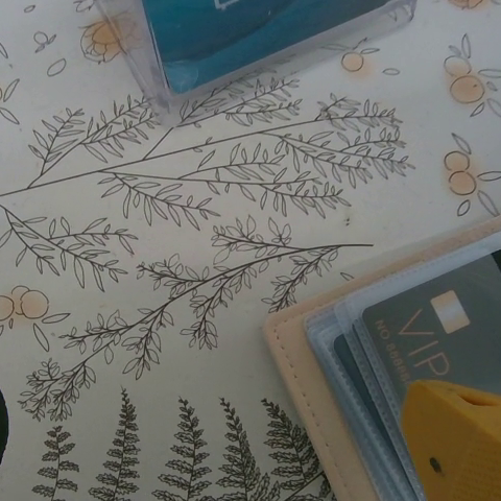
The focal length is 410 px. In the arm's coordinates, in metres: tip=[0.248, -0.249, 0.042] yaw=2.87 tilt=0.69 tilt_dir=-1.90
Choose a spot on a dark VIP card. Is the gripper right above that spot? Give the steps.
Dark VIP card: pixel (459, 328)
Where the gripper would land: (197, 390)
Error right in the image: about 0.078 m
Error up in the image: about 0.017 m
Image right, in the arm's axes = (cos(yaw), sin(yaw)) = (cos(2.87), sin(2.87)) = (-0.963, 0.268)
Image up, in the arm's axes = (-sin(yaw), cos(yaw)) = (-0.268, -0.963)
Move = error right * image right + error up * image up = 0.078 * (-0.963, 0.268) + 0.017 * (-0.268, -0.963) = (-0.080, 0.005) m
Goal = tip + move = (0.248, -0.249) + (-0.080, 0.005) = (0.168, -0.244) m
Length of the move = sqrt((-0.080)^2 + 0.005^2) = 0.080 m
Lined up (within 0.02 m)? 0.080 >= 0.02, so no
